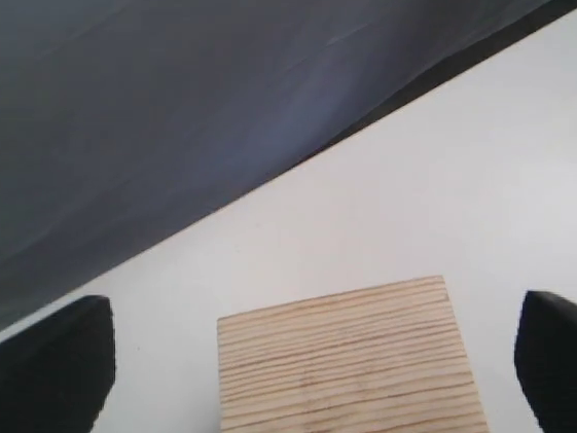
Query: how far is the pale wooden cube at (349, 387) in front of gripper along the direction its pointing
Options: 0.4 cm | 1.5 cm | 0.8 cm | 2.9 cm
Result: 2.9 cm
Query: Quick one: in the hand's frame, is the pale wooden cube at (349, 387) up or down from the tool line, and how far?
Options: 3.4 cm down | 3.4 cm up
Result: 3.4 cm down
